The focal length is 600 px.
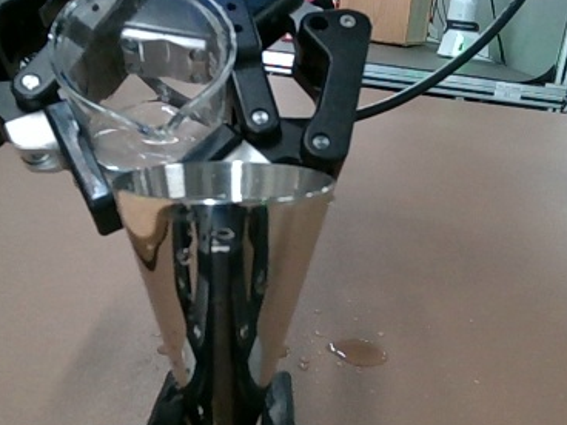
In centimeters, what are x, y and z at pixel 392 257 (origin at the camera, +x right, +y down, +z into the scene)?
(7.4, 3.1, 41.5)

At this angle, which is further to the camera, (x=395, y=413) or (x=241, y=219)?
(x=395, y=413)

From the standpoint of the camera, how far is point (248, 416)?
125 mm

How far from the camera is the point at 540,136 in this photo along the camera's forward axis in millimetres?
959

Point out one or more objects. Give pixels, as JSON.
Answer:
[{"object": "glass", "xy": [142, 63]}]

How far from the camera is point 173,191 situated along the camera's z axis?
0.134 metres

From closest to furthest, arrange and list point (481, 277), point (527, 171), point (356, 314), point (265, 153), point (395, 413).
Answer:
point (265, 153)
point (395, 413)
point (356, 314)
point (481, 277)
point (527, 171)

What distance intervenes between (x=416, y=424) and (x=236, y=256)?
0.588 feet

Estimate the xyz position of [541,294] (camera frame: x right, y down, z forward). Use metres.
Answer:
(0.164, 0.052, 0.387)

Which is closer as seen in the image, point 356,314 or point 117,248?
point 356,314

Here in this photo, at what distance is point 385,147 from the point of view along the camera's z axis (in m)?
0.743

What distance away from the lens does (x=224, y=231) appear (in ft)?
0.348

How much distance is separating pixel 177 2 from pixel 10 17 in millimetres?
66

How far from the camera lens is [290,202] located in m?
0.109

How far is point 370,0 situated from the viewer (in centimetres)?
280.6

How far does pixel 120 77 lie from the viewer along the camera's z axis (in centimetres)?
16.8

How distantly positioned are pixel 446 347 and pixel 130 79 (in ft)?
0.728

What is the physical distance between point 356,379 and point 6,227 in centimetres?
25.2
